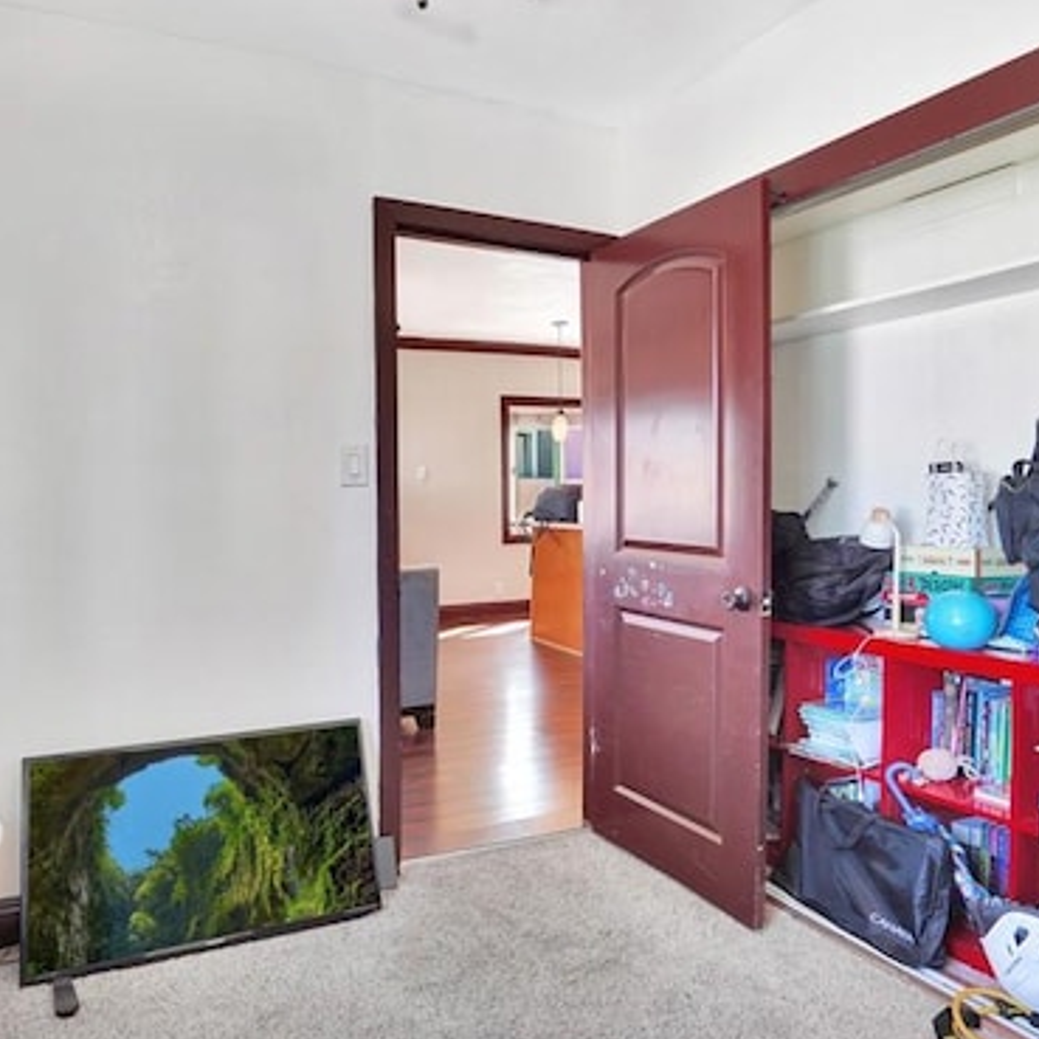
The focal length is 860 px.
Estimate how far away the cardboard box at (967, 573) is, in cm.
213.9
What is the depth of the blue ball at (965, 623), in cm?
200.6
